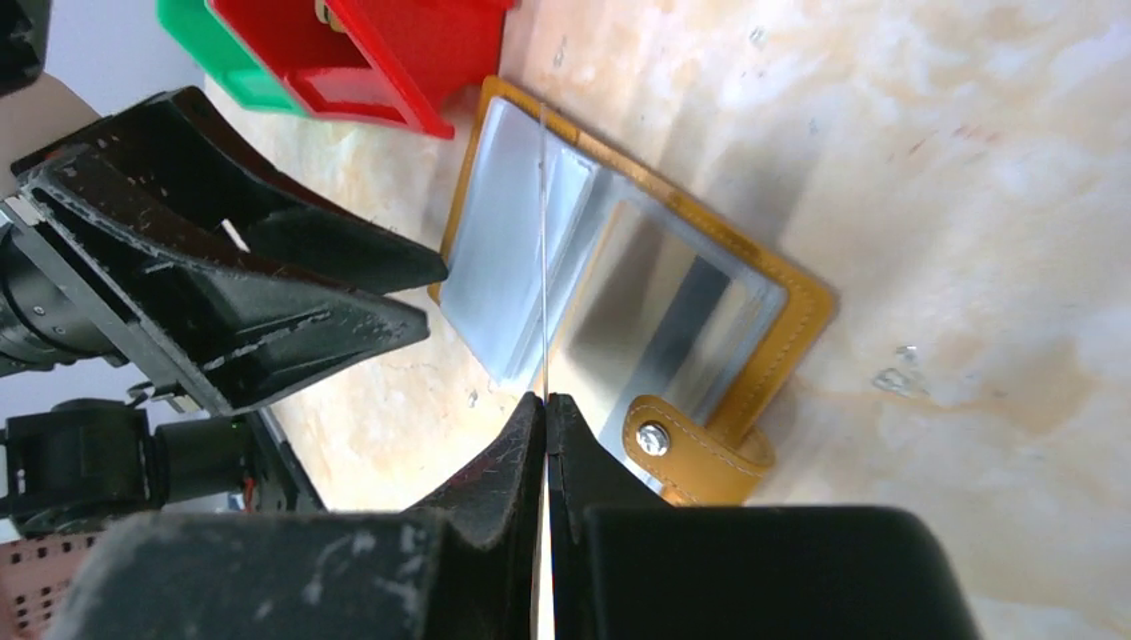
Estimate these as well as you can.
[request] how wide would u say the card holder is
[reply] 8.1 centimetres.
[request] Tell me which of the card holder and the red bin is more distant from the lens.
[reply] The red bin.
